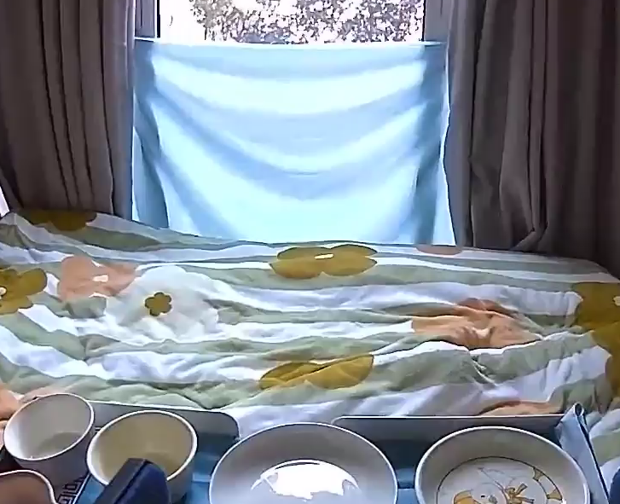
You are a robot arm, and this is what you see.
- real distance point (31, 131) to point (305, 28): 0.93 m.
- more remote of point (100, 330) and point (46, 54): Point (46, 54).
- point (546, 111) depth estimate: 1.30 m.
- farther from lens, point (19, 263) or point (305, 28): Point (305, 28).
